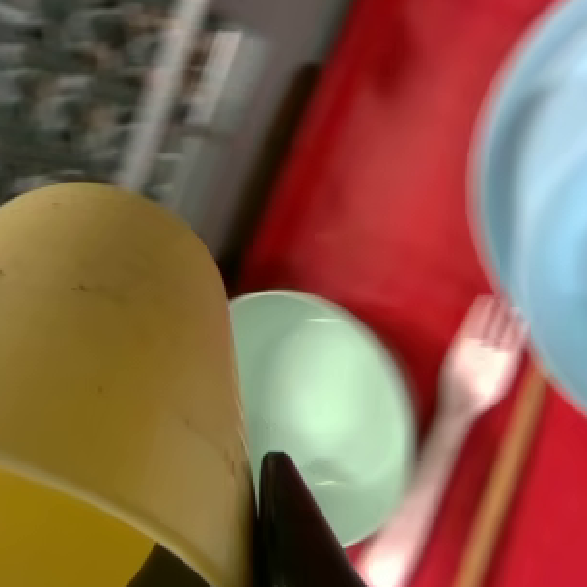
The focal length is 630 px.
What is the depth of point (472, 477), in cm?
28.4
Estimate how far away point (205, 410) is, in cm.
8.8
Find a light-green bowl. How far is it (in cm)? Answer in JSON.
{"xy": [327, 404], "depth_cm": 31.9}
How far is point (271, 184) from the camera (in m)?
0.326
